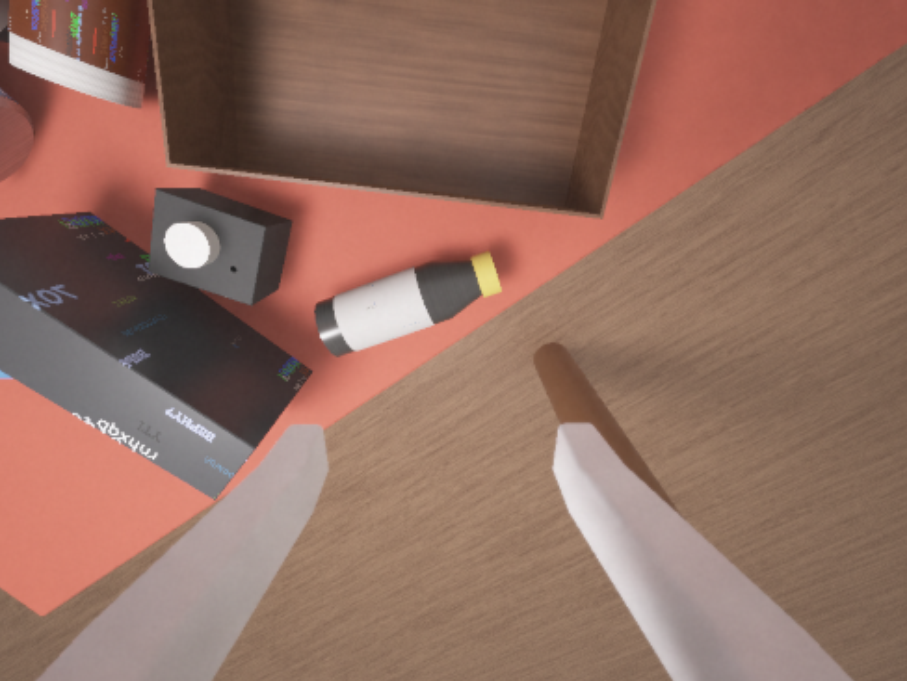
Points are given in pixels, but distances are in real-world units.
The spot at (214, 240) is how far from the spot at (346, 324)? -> ~9.6 cm
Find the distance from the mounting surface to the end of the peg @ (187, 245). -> ~1.3 cm
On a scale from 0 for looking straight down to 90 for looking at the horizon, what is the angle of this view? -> ~20°
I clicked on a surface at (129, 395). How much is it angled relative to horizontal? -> ~0°
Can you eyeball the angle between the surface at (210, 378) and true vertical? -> ~0°
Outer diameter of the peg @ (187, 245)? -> ~2.7 cm
